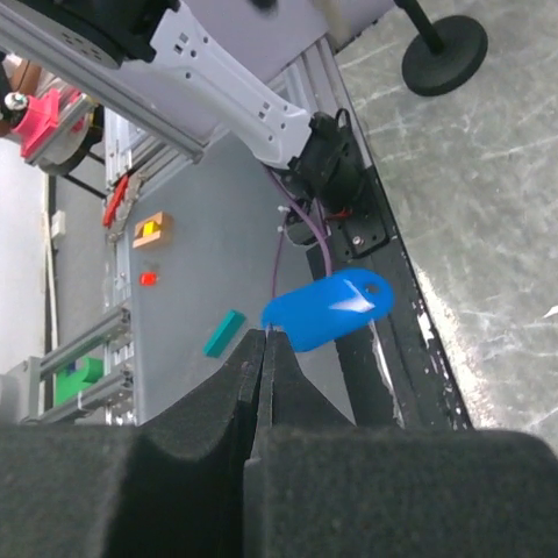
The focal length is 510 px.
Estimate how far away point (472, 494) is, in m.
0.03
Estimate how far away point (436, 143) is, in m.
0.62
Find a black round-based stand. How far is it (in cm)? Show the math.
Location: (445, 51)
Opposite edges: (407, 48), (487, 42)
Apparent span = sqrt((487 - 407)^2 + (48 - 42)^2) = 80 px
Actual span ≈ 10.2 cm
Depth = focal length * actual span / apparent span = 510 * 10.2 / 80 = 65.0 cm
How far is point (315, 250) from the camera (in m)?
0.68
